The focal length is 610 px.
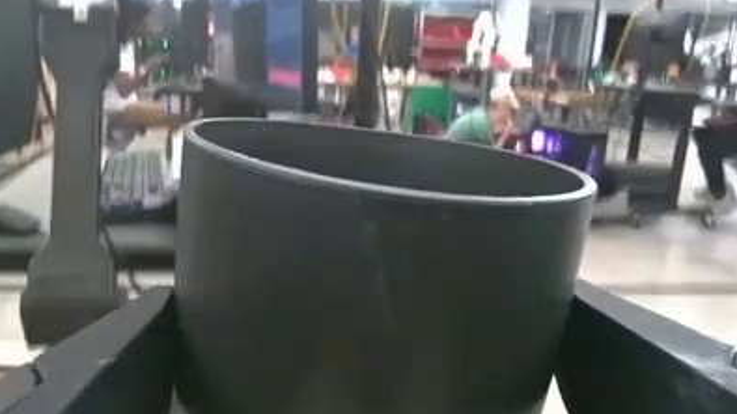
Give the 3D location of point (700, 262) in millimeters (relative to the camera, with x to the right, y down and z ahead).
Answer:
(1977, 331, 3892)

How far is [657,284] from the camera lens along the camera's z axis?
11.439ft

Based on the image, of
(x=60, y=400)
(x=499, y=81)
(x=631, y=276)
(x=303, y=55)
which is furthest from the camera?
(x=499, y=81)

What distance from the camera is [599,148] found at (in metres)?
4.553

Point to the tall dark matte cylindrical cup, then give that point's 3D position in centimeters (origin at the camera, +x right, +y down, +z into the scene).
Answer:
(381,331), at (0.1, 1.6, 8.0)

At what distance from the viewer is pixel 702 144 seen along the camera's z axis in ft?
14.861

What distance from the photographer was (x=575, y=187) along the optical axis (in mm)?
113

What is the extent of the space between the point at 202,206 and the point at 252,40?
0.919m

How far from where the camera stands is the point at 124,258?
88.1cm

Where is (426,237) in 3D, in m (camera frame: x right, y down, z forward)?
(0.007, 0.004, 0.077)

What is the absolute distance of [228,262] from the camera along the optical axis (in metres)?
0.084

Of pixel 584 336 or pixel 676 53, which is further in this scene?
pixel 676 53

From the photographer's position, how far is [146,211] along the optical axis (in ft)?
3.028

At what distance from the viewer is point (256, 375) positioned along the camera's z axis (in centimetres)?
8.4

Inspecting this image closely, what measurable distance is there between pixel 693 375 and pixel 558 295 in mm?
20

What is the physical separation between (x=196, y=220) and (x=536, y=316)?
5.0 cm

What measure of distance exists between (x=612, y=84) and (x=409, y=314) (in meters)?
5.182
